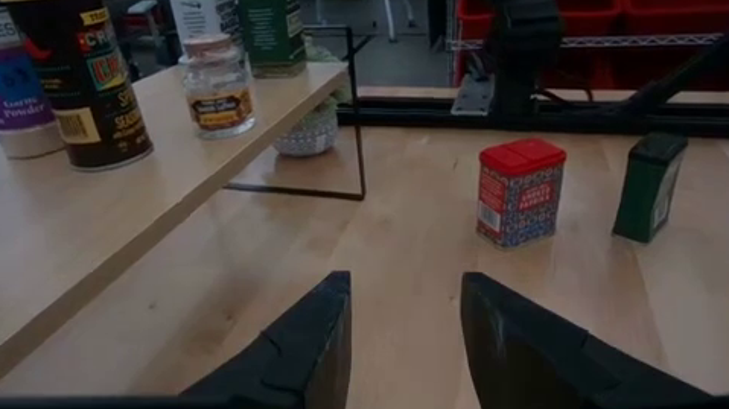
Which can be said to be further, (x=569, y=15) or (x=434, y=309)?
(x=569, y=15)

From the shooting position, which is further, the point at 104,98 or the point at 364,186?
the point at 364,186

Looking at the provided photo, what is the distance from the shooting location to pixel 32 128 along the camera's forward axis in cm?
31.0

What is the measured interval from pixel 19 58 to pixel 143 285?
0.22 meters

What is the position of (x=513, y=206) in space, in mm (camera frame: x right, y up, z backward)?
(125, -1, -415)

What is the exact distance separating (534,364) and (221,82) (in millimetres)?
286

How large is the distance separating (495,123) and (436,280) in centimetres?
33.6

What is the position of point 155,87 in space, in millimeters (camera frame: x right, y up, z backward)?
(-188, 106, -443)

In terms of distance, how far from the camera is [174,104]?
0.39m

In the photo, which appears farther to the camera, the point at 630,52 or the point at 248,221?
the point at 630,52

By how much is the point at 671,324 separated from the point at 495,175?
0.17 m

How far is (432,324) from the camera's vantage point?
1.198 ft

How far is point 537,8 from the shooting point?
0.58 m

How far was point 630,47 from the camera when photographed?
179.2 centimetres

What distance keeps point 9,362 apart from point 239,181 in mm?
434

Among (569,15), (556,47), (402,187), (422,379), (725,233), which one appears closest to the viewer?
(422,379)

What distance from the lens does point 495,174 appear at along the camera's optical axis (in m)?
0.41

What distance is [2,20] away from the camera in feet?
0.92

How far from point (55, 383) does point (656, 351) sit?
0.42 m

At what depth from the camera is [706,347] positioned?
32.7cm

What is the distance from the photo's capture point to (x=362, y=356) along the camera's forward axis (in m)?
0.34

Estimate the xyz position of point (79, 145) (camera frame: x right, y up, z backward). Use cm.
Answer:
(-16.5, 3.4, -28.3)

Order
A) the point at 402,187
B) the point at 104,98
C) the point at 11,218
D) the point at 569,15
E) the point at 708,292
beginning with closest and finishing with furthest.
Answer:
1. the point at 11,218
2. the point at 104,98
3. the point at 708,292
4. the point at 402,187
5. the point at 569,15
